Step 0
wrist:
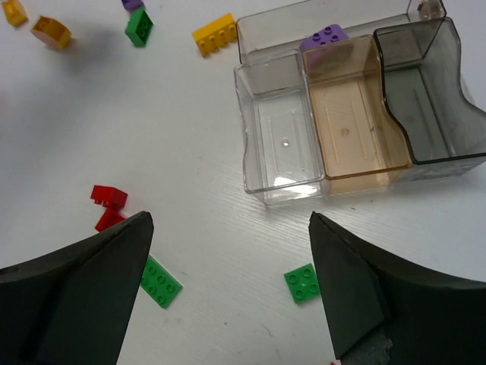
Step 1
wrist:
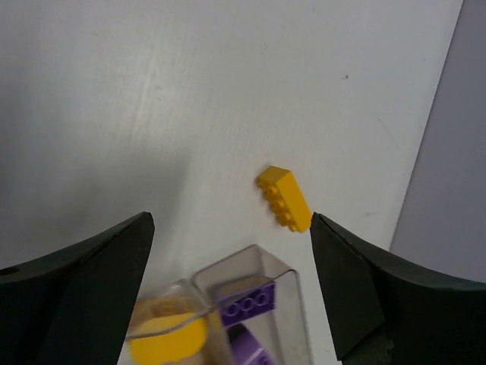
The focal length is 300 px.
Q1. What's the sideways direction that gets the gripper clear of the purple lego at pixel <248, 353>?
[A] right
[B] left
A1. B

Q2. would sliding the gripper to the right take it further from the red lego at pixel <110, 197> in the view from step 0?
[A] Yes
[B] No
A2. A

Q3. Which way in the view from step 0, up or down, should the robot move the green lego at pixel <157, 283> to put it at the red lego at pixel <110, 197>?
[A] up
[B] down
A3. A

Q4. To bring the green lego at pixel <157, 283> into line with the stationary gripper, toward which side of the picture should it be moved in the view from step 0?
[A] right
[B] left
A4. A

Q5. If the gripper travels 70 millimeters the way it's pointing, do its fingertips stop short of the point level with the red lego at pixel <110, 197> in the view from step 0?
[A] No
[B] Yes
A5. B

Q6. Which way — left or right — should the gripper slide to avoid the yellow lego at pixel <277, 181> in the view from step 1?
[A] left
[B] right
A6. A

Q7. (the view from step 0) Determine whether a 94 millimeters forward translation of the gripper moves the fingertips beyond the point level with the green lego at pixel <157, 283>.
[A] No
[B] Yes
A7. B

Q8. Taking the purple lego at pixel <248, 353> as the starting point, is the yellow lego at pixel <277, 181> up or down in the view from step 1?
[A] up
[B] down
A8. A

